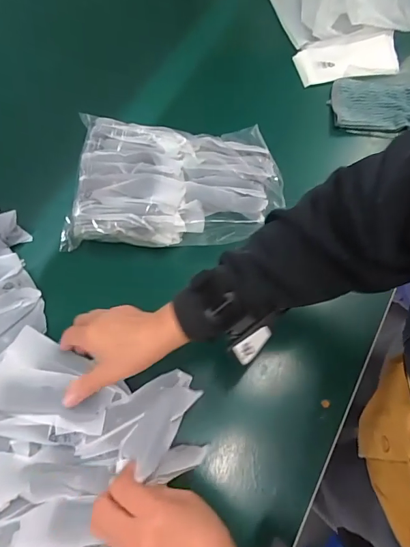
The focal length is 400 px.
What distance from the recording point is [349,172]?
35.1cm

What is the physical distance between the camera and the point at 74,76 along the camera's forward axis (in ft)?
3.423

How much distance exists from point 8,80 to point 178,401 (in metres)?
0.986

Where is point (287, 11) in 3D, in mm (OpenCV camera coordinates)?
(167, -521, 788)

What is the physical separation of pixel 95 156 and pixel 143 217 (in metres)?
0.126

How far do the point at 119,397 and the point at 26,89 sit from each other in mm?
934

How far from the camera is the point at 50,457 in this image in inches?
18.38

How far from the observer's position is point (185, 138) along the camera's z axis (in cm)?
61.9

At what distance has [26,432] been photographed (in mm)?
466

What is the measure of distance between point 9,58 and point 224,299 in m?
0.945

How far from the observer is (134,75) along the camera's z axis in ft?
3.404

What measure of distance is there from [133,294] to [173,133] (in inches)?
10.17

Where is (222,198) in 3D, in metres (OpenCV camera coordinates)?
(0.028, -0.112, 0.600)

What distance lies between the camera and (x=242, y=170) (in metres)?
0.609

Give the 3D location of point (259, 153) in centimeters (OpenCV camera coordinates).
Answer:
(8.6, -18.5, 61.3)

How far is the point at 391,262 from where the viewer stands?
1.083ft

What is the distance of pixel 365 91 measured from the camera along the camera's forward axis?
69.7 cm

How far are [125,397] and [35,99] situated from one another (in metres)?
0.946
